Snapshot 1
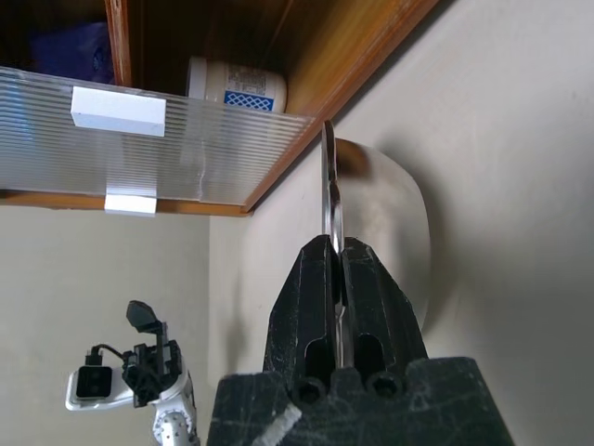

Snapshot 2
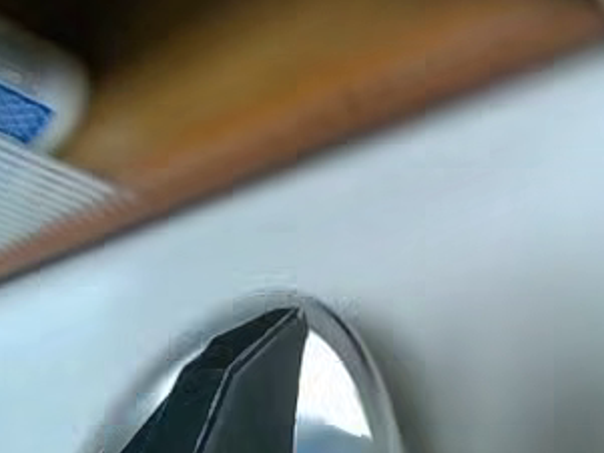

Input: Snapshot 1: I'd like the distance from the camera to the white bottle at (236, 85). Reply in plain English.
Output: The depth at the white bottle at (236, 85) is 35.5 cm.
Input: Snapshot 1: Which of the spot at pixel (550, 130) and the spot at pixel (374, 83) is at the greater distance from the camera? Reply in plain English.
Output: Of the spot at pixel (550, 130) and the spot at pixel (374, 83), the more remote from the camera is the spot at pixel (374, 83).
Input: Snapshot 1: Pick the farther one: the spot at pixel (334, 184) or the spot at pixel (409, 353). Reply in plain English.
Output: Of the pair the spot at pixel (334, 184) and the spot at pixel (409, 353), the one farther out is the spot at pixel (334, 184).
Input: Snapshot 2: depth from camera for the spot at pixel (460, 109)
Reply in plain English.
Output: Looking through the camera, the spot at pixel (460, 109) is about 19.8 cm away.
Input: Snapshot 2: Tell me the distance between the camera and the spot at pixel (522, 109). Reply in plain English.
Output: The spot at pixel (522, 109) sits 18.3 cm from the camera.
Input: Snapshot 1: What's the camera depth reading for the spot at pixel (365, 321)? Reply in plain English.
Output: Seen from the camera, the spot at pixel (365, 321) lies at a depth of 7.2 cm.
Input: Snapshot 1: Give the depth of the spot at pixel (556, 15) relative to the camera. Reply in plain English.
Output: The depth at the spot at pixel (556, 15) is 13.9 cm.
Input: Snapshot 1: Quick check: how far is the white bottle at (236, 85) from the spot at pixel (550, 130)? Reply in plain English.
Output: The distance from the white bottle at (236, 85) to the spot at pixel (550, 130) is 28.3 cm.
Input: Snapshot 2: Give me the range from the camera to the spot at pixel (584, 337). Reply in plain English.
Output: The spot at pixel (584, 337) appears at a camera distance of 14.5 cm.
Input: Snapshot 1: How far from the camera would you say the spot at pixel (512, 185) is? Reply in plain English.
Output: The distance between the camera and the spot at pixel (512, 185) comes out to 15.3 cm.
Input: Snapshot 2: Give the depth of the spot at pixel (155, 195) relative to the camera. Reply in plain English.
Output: From the lens, the spot at pixel (155, 195) is about 28.0 cm away.
